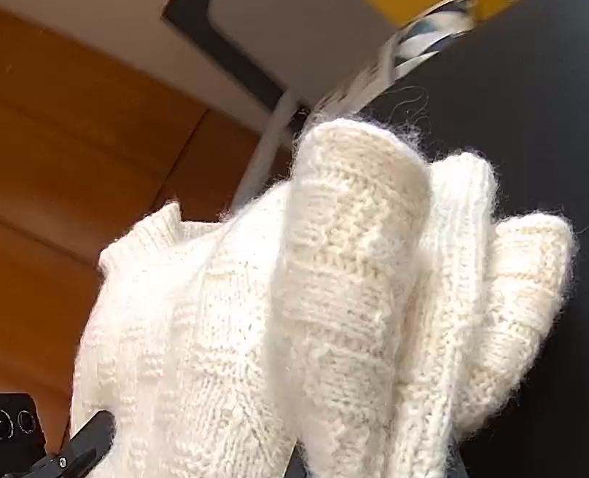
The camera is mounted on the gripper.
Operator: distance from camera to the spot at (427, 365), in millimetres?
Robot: ~101 mm
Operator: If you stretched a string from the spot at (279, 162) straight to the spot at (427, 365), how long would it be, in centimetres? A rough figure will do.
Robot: ~105 cm
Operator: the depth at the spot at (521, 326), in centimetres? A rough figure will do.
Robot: ~11 cm
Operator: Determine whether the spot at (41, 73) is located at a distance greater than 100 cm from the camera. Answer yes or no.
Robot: Yes
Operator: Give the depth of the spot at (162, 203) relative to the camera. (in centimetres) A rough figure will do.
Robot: ~141 cm
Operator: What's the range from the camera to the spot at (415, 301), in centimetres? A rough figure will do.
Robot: ~11 cm
